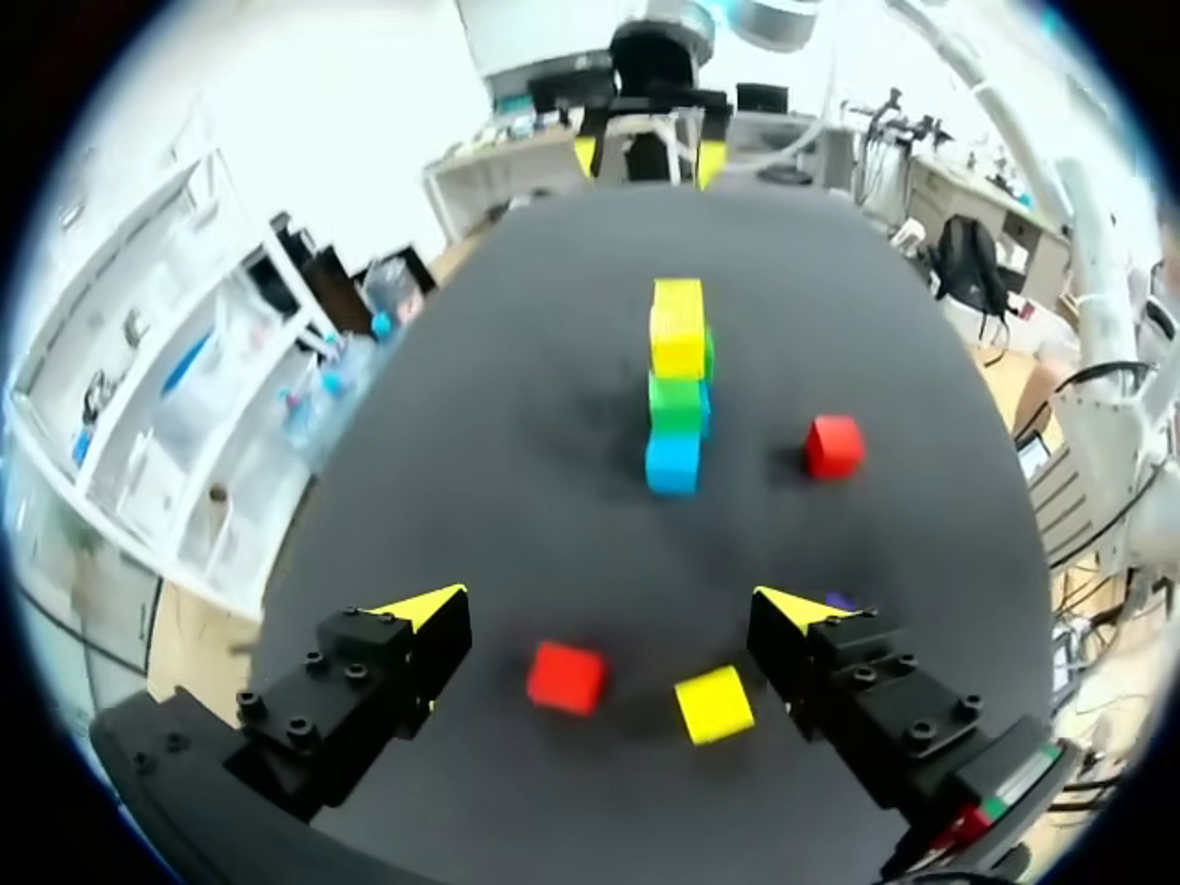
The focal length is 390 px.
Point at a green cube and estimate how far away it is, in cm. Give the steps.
Location: (673, 401)
Edge pixels: (649, 403), (703, 403)
Apparent size = 703 - 649 = 54 px
True size ~ 3.1 cm
Depth = focal length * true size / apparent size = 390 * 3.1 / 54 = 22.4 cm
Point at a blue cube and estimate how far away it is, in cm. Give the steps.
Location: (673, 452)
Edge pixels: (672, 434), (672, 493)
Apparent size = 493 - 434 = 59 px
True size ~ 3.8 cm
Depth = focal length * true size / apparent size = 390 * 3.8 / 59 = 25.1 cm
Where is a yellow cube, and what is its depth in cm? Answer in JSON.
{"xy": [714, 708], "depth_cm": 14.8}
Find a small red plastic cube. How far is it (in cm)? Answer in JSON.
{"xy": [566, 677], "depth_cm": 16.8}
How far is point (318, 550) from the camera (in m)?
0.267
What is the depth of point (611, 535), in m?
0.241
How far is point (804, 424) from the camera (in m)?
0.264
